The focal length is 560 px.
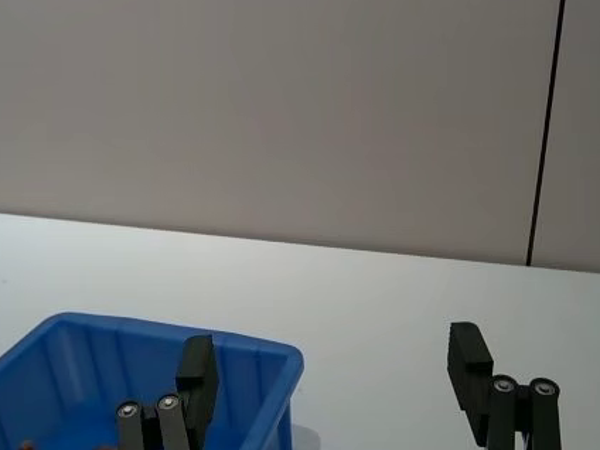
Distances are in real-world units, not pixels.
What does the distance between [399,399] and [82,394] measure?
21.9 centimetres

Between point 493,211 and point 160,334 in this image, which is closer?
point 160,334

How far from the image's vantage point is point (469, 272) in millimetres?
538

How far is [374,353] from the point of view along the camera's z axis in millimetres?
437

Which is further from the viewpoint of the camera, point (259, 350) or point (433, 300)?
point (433, 300)

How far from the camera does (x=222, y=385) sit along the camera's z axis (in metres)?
0.357

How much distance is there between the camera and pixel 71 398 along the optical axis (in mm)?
387

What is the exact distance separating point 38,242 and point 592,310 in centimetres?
56.7

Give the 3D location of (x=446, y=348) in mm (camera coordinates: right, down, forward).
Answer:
(115, 97, 438)

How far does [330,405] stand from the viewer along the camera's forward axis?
15.33 inches

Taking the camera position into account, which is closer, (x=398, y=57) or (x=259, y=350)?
(x=259, y=350)

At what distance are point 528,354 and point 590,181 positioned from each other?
0.182 metres

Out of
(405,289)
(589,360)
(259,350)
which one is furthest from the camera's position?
(405,289)

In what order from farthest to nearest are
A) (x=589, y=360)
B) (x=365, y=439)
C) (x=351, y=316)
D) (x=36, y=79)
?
(x=36, y=79), (x=351, y=316), (x=589, y=360), (x=365, y=439)

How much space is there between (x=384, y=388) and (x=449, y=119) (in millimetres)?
256

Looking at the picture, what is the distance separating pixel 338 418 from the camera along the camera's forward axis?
1.241 feet

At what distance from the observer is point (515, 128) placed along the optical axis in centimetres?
49.9

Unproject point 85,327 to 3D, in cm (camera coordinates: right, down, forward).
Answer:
(-14.0, 6.7, 37.0)

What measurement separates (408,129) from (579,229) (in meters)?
0.189

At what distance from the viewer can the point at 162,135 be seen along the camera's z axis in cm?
60.6

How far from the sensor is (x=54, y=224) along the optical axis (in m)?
0.678

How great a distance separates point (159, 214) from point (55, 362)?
301mm

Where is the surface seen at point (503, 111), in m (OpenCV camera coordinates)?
(0.184, -0.103, 0.496)
